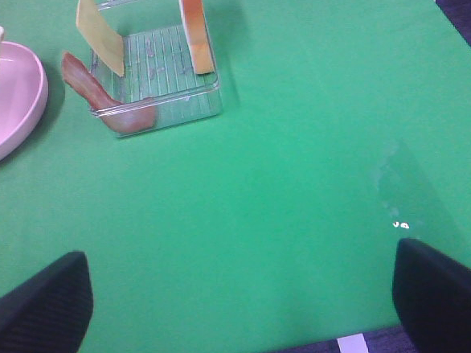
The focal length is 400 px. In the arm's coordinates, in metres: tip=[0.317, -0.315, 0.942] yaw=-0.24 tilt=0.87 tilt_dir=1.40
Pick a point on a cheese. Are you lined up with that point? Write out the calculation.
Cheese: pixel (104, 40)
Spot straight below the gripper: (252, 344)
Offset right in the picture ≈ -0.165 m
Offset up in the picture ≈ 0.329 m
Picture right, in the arm's axes = (cos(yaw), sin(yaw)) = (cos(-0.24), sin(-0.24)) = (0.971, -0.238)
Picture up, in the arm's axes = (-sin(yaw), cos(yaw)) = (0.238, 0.971)
Move = offset right * picture right + offset up * picture up = -0.165 * (0.971, -0.238) + 0.329 * (0.238, 0.971) = (-0.082, 0.359) m
Goal = tip + move = (0.317, -0.315) + (-0.082, 0.359) = (0.235, 0.044) m
Length of the move = sqrt((-0.082)^2 + 0.359^2) = 0.368 m
Lined up (within 0.02 m)? 0.368 >= 0.02, so no
